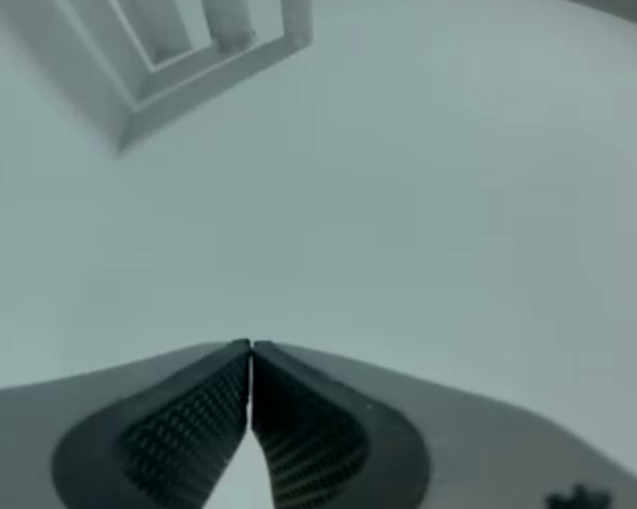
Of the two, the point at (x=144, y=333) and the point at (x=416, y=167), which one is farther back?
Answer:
the point at (x=416, y=167)
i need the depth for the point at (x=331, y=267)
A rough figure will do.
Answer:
63 centimetres
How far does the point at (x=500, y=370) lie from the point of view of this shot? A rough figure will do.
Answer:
58 centimetres
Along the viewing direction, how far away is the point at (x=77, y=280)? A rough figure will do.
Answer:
60 centimetres
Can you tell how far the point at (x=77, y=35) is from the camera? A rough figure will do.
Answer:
45 centimetres
